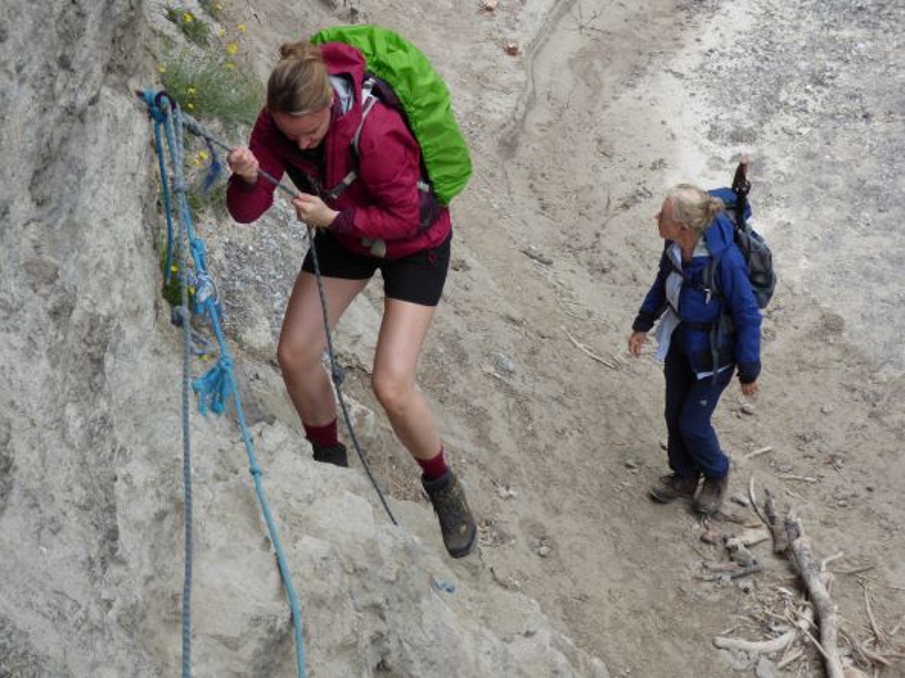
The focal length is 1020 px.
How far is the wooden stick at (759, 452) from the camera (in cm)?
821.9
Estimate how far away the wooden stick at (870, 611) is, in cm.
647.3
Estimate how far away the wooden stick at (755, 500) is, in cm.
752.7
